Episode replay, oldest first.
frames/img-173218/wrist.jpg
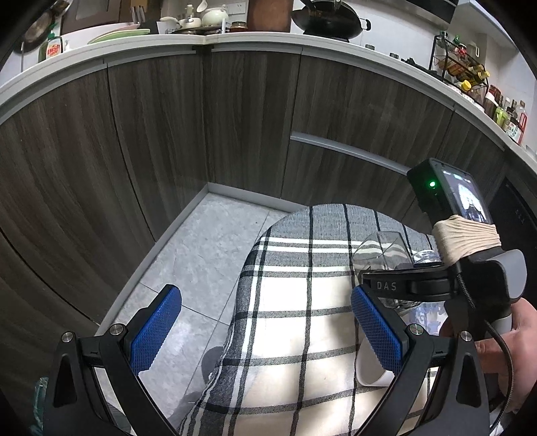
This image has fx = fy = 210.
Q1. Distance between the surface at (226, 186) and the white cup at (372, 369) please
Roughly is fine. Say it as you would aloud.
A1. nine hundred eighty-four millimetres

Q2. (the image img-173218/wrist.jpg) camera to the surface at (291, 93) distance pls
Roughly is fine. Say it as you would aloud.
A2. six hundred eleven millimetres

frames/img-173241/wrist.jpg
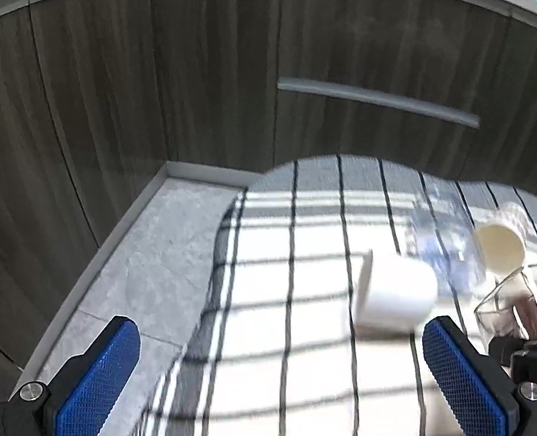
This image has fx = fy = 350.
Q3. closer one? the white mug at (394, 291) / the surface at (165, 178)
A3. the white mug at (394, 291)

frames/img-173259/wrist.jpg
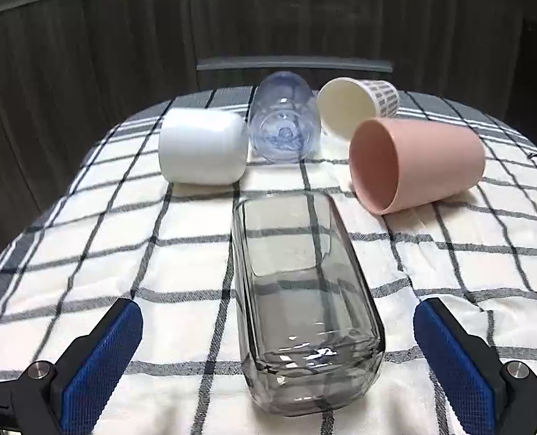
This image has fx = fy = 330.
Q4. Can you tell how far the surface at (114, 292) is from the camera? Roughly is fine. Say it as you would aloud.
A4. one hundred ninety-five millimetres

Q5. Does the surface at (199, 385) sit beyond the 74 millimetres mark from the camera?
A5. yep

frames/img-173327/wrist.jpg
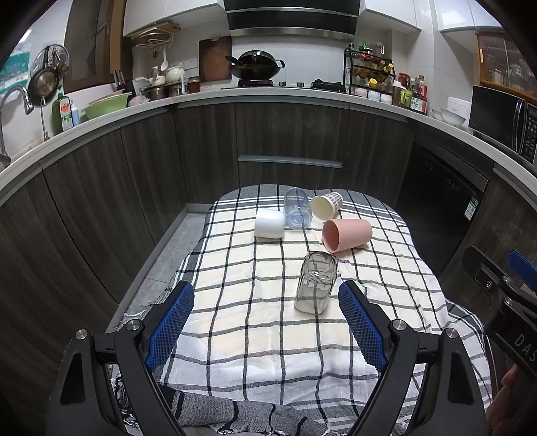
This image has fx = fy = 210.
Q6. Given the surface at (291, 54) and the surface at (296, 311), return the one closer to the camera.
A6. the surface at (296, 311)

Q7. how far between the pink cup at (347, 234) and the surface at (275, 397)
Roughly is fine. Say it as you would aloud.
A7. three hundred thirty-seven millimetres

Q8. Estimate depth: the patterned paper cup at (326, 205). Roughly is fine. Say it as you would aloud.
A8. five hundred five millimetres

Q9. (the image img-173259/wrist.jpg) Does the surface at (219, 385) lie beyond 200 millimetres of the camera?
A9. nope

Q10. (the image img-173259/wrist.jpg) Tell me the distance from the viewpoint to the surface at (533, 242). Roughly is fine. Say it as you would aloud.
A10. two hundred eight millimetres

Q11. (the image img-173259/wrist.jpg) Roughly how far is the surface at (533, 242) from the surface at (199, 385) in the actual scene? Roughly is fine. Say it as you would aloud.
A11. two hundred sixty-seven millimetres

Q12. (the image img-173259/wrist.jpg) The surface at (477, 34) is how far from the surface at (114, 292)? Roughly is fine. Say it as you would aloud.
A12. one thousand forty millimetres

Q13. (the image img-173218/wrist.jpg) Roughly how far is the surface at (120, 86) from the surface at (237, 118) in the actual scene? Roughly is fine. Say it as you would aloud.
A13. four hundred eighty-seven millimetres

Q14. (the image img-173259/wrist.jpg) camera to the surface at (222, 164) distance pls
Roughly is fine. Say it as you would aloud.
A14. two hundred fifty-six millimetres

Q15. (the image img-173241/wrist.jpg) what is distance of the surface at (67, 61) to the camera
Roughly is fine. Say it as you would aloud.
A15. five hundred eighty millimetres

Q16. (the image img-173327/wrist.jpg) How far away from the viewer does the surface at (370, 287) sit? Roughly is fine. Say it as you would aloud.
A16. three hundred sixty-four millimetres

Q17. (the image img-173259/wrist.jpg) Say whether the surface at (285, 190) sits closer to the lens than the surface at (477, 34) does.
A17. yep

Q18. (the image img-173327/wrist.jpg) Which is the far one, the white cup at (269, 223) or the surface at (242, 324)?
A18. the white cup at (269, 223)

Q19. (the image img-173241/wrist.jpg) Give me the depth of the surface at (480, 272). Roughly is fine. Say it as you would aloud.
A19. two hundred ninety-three millimetres

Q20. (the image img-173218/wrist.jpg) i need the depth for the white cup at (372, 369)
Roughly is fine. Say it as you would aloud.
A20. one hundred thirty-eight millimetres

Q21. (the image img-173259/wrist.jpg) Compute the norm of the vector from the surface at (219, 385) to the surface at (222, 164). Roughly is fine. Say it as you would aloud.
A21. one hundred sixty-six millimetres

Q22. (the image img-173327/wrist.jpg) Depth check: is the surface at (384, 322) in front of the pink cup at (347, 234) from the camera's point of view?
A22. yep

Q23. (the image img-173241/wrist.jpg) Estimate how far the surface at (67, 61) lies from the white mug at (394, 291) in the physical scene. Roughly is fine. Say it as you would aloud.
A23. seven hundred twenty-eight millimetres

